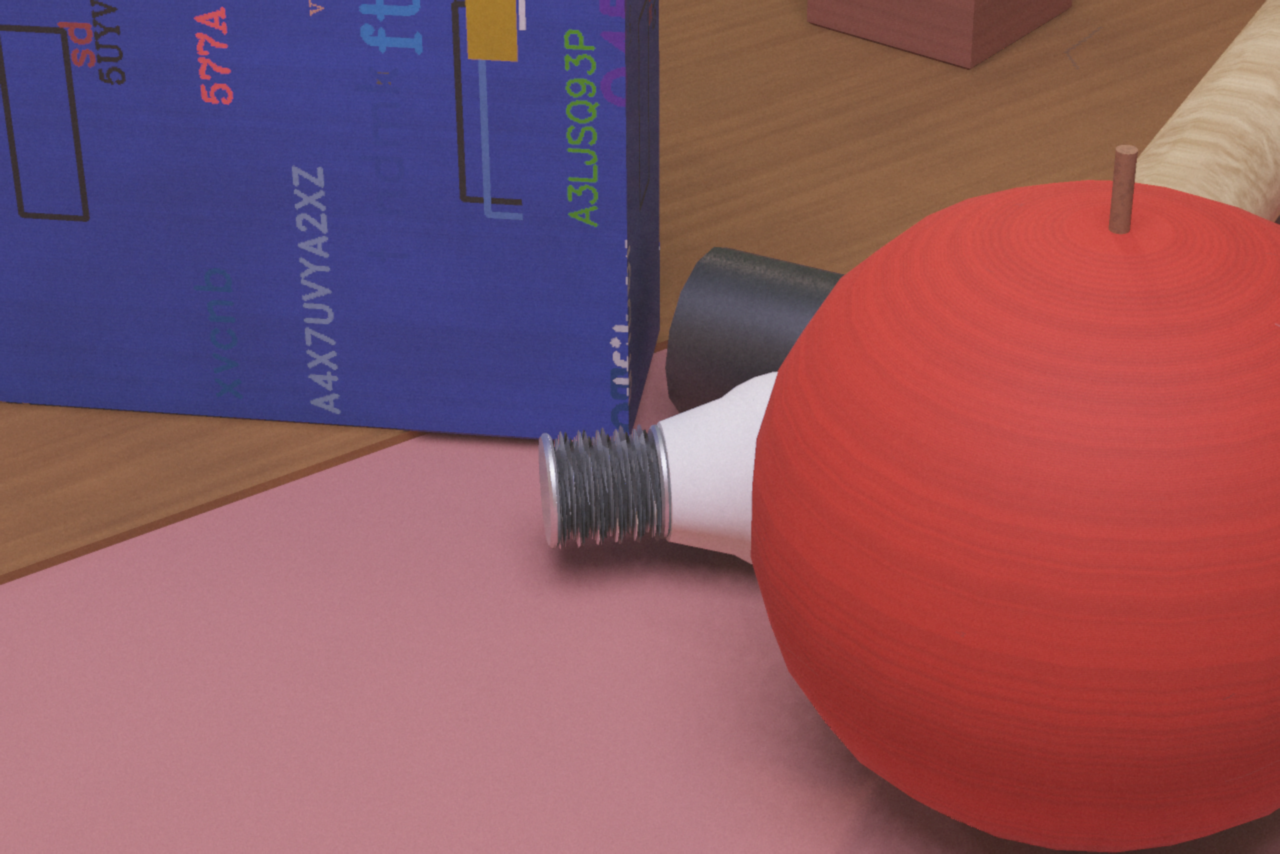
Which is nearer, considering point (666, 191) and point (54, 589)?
point (54, 589)

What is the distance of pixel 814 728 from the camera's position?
0.36 m

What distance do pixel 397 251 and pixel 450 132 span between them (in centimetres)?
2.2

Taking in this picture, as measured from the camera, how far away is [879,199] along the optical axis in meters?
0.49

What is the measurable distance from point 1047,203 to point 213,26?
0.436ft

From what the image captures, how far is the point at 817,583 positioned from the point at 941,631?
0.058 feet

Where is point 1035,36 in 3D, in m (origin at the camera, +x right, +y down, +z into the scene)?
(0.080, -0.079, 0.557)

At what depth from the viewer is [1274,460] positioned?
11.79 inches

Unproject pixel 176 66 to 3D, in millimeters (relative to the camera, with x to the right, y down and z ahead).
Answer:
(-67, -52, 399)

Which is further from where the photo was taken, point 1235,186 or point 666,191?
point 666,191

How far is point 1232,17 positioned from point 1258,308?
27.1 cm

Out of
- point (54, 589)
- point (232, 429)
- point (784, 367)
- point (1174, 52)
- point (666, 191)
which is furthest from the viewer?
point (1174, 52)

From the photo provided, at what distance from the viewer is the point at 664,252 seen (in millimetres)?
478

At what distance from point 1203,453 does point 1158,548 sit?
0.01 m

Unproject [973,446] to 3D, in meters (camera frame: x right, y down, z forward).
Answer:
(0.037, 0.002, 0.302)

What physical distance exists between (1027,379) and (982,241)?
2.4 centimetres

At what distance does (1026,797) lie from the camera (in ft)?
1.03

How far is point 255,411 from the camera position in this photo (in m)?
0.43

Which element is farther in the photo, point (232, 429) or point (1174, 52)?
point (1174, 52)

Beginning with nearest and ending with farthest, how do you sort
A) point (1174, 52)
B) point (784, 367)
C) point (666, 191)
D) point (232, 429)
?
point (784, 367) < point (232, 429) < point (666, 191) < point (1174, 52)

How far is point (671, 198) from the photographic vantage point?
1.625ft

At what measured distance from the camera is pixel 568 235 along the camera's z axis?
405mm

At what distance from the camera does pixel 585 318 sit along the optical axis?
41.1cm
